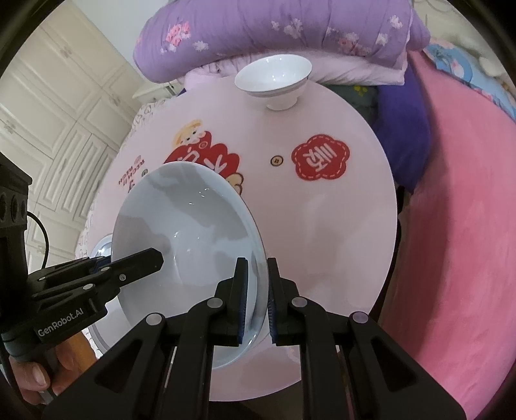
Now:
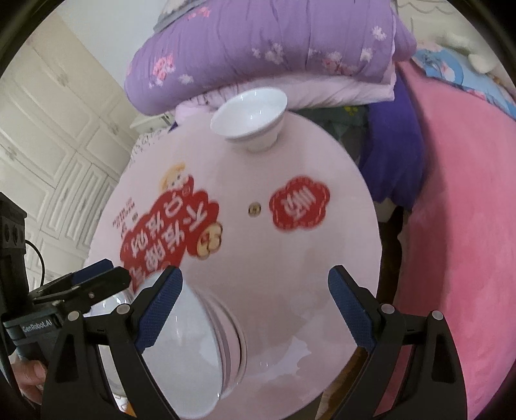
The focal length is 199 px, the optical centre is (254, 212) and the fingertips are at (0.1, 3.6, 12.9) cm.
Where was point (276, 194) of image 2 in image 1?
[298, 148]
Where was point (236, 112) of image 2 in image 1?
[260, 72]
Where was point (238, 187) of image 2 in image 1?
[259, 141]
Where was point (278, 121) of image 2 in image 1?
[303, 81]
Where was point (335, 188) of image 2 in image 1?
[355, 147]
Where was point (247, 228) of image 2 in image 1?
[269, 178]
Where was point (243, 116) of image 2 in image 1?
[267, 76]
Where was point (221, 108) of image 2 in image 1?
[243, 69]
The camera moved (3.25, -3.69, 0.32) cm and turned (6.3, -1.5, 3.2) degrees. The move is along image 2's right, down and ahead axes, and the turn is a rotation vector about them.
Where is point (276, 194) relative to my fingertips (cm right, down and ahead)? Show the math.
In image 1: (298, 148)
Lens distortion: too large to triangulate
Depth: about 25.0 cm
Right of the camera = (x - centre x) * depth / focal length = (276 - 254) * 25.0 / 199 = 2.8 cm
Down from the camera = (y - centre y) * depth / focal length = (194 - 212) * 25.0 / 199 = -2.3 cm
Offset = (right, down, depth) - fingertips = (2.8, -2.3, 25.0) - (0.1, 3.6, 12.9) = (2.7, -5.9, 12.1) cm
Between the fingers? no
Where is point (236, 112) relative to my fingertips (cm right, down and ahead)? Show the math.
In image 1: (260, 72)
Lens distortion: significant, but it mostly cancels in the depth
Corrected for the turn = (260, 72) rotated by (-6.3, 1.5, -3.2) degrees = (258, 102)
Shift in x = 258 - 236 = 22 px
Pixels from centre = 258 - 254 = 4 px
Depth = (focal length * move right - pixels from centre * move ahead) / shift = (199 * 3.25 - 4 * 0.32) / 22 = (646.75 - 1.28) / 22 = 645.47 / 22 = 29.3 cm
Right of the camera: about -2.9 cm
Down from the camera: about -16.2 cm
Offset = (right, down, depth) - fingertips = (-2.9, -16.2, 29.3) - (0.1, 3.6, 12.9) = (-3.0, -19.8, 16.4) cm
Between the fingers? no
